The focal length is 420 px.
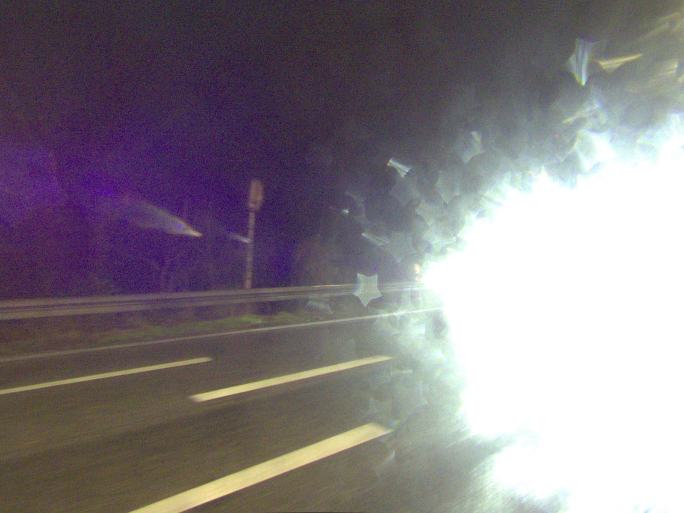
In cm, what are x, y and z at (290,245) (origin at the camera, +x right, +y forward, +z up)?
(-254, 2065, 53)

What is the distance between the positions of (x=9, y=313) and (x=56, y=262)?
6312mm

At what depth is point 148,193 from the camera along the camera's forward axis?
14465 millimetres

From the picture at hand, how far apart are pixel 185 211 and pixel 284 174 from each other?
32.9 ft

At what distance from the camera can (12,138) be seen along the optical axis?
36.5 feet

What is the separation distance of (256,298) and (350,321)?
256cm

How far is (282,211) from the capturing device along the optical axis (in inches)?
798

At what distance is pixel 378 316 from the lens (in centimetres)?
1120

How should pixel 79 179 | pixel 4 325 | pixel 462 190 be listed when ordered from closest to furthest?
pixel 4 325 → pixel 79 179 → pixel 462 190

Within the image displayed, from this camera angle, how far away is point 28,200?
12400 mm

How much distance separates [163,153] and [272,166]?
899 centimetres

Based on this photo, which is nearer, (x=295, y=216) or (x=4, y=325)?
(x=4, y=325)

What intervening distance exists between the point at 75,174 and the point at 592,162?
36478mm

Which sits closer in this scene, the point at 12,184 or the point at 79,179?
the point at 12,184

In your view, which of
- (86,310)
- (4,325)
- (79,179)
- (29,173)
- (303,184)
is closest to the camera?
(86,310)

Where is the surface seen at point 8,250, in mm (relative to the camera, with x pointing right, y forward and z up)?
(-8793, 10742, 154)

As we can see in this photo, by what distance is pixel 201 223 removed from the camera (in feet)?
47.7

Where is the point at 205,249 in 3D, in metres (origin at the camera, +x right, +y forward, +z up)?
(-4.40, 13.52, 0.22)

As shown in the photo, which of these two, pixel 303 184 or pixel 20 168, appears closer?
pixel 20 168

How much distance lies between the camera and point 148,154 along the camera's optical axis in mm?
13448

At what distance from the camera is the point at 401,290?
1279 cm

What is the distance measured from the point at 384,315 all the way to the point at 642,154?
32160 millimetres

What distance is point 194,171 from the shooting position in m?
12.7
